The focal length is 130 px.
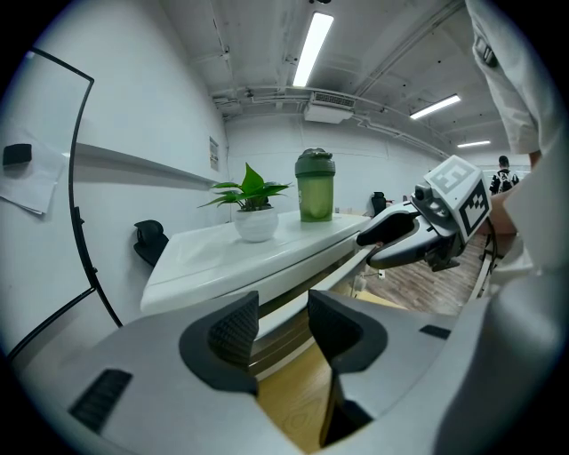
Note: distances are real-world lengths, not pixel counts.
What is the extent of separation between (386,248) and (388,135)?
5.03 m

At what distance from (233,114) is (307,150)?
354.1 cm

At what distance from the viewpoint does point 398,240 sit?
144mm

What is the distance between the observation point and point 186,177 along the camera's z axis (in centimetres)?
149.6

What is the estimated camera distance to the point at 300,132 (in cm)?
286.2

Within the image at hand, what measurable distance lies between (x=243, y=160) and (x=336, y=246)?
326.9cm

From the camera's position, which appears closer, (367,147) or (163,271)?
(163,271)

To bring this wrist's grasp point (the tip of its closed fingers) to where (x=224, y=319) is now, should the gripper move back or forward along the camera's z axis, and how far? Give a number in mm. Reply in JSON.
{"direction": "back", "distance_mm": 49}

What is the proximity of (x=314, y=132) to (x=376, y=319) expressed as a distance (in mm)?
3743

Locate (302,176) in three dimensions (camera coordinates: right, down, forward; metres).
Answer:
(0.040, -0.098, 0.258)

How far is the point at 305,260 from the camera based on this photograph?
0.550 feet

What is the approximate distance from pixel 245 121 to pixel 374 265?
3734 mm

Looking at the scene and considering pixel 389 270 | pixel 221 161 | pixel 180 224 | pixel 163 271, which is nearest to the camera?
pixel 163 271

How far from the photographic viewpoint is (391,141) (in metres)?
3.02

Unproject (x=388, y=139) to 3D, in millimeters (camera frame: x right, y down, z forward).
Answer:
(3180, -2606, 3002)

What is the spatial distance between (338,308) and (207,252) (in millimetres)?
157

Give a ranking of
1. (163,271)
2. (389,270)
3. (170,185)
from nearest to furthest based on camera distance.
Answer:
(163,271) → (170,185) → (389,270)

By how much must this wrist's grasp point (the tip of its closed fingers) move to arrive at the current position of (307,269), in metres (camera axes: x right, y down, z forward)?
(0.024, 0.005, 0.058)

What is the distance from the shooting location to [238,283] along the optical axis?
0.12 m

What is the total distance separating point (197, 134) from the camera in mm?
1485

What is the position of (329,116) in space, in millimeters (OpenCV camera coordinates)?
(1070, -2484, 2480)

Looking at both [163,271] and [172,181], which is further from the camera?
[172,181]

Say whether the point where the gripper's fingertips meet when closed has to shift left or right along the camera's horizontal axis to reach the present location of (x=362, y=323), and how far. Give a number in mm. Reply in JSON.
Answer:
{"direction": "right", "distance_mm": 31}

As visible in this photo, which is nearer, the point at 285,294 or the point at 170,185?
the point at 285,294

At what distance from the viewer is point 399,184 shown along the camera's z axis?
3.30m

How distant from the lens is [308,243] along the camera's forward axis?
17.5cm

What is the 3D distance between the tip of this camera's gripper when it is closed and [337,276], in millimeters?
67
